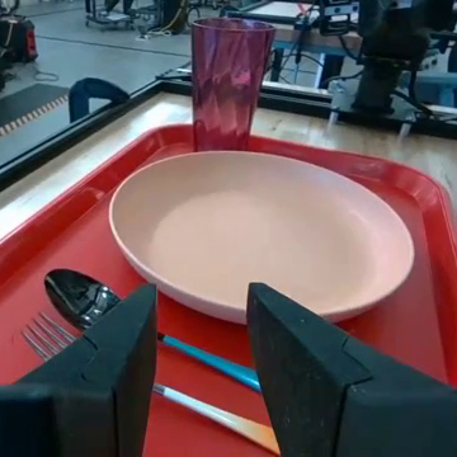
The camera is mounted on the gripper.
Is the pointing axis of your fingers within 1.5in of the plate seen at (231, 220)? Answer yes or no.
No

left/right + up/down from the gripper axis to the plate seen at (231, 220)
1.9in right and 2.7in down

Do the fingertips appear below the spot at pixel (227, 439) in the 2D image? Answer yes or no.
No

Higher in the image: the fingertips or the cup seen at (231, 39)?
The cup seen at (231, 39)

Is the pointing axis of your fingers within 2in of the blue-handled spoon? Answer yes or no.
No

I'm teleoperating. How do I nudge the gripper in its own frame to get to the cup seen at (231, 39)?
1.9in right, 3.8in up and 13.7in forward

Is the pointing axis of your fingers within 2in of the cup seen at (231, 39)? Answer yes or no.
No

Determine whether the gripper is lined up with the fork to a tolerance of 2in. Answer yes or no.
No

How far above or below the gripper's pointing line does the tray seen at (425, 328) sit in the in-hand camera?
4.4in down

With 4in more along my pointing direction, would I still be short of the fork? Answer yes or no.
Yes

